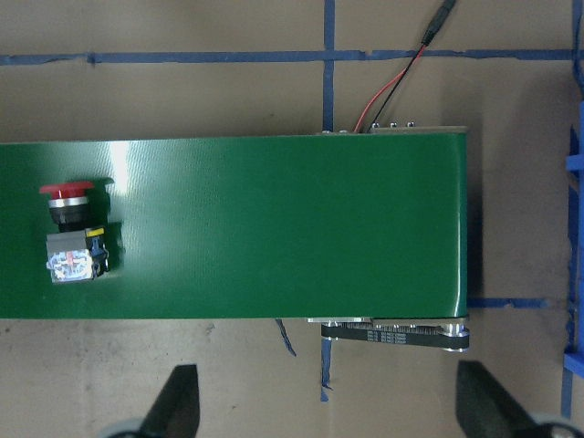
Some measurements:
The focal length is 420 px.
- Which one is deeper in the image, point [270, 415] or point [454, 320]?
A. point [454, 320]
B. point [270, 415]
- B
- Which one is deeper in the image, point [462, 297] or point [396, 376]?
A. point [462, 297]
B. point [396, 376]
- B
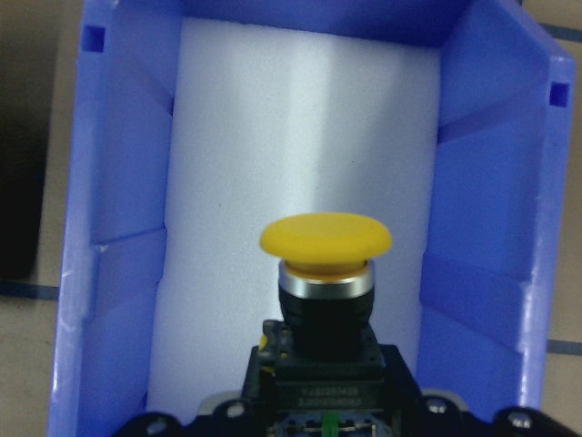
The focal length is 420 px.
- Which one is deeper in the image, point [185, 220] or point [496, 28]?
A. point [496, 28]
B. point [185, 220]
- B
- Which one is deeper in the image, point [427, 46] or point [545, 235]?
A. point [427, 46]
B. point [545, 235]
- A
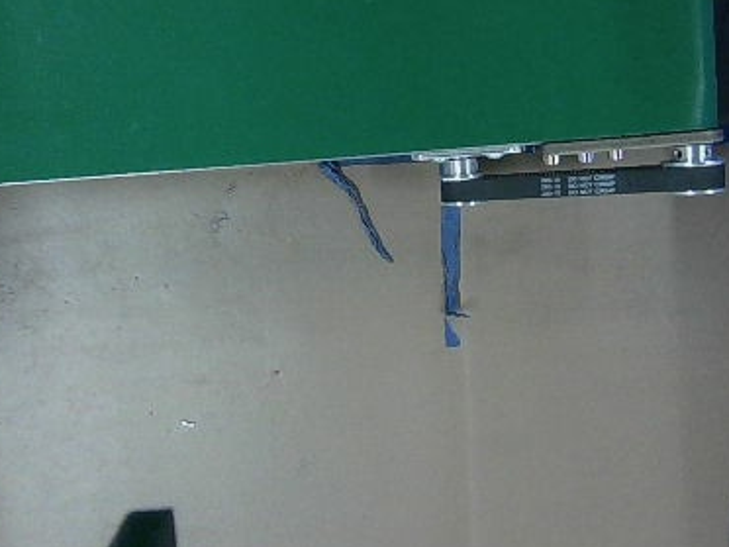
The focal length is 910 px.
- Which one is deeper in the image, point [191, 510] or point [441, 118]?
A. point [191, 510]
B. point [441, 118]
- A
